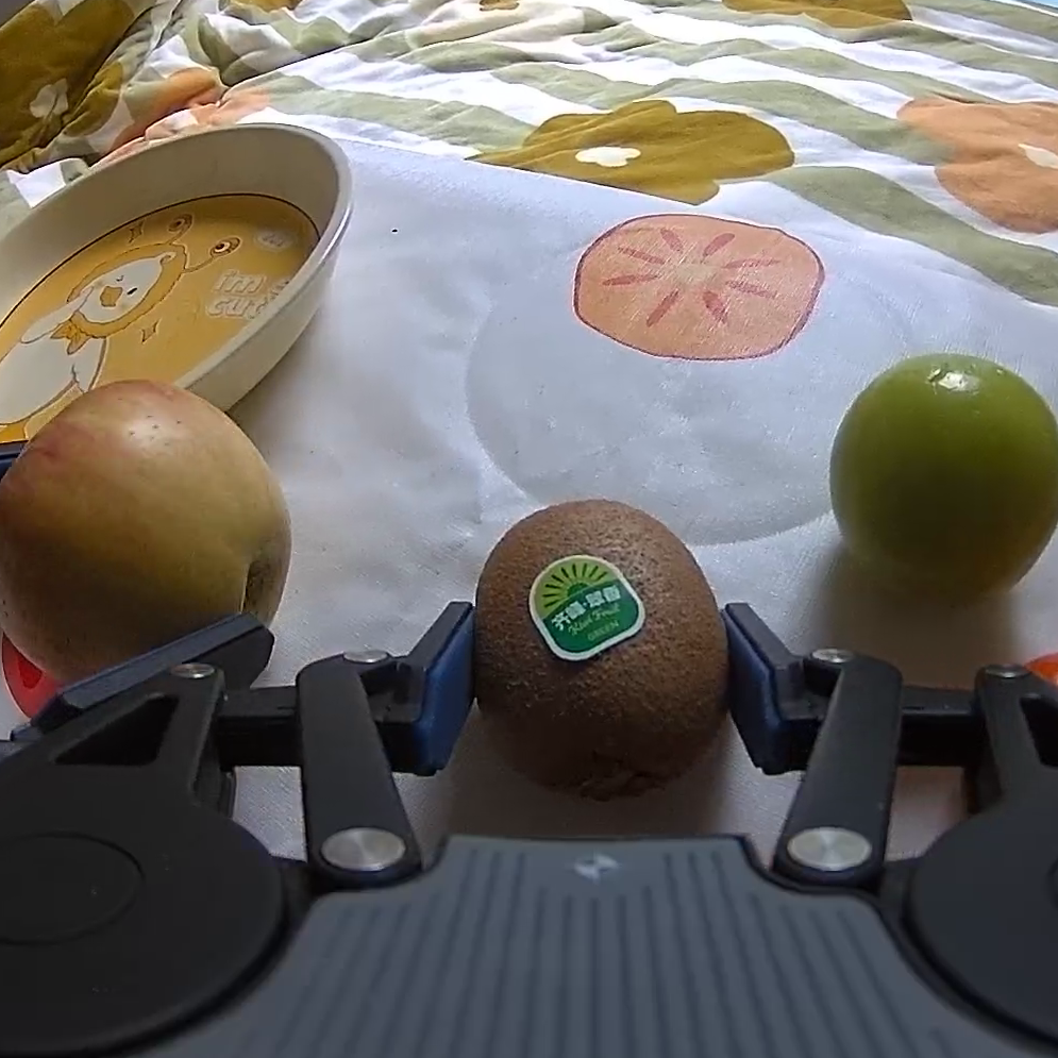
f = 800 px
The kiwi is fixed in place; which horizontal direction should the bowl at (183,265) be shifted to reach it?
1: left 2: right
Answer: 2
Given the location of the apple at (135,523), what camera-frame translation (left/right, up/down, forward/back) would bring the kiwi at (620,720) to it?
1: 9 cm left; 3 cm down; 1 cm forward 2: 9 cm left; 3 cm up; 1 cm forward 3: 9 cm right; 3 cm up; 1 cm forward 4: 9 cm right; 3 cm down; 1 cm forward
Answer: 2
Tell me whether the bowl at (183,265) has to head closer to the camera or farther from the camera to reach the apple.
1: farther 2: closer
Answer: 2
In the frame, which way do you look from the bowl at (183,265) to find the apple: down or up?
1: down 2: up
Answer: 1
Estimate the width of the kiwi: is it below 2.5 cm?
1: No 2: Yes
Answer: 1
